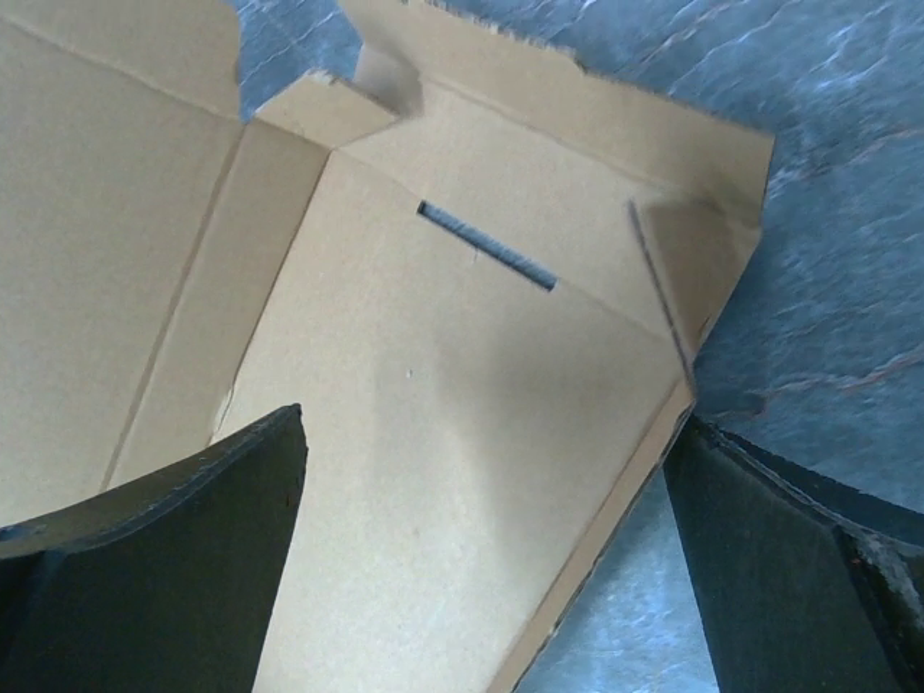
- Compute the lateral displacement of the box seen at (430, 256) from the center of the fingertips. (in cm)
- Left by 1.5 cm
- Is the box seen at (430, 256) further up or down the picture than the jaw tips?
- Up
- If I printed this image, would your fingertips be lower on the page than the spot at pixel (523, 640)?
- No
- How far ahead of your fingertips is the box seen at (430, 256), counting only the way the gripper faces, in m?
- 0.054 m
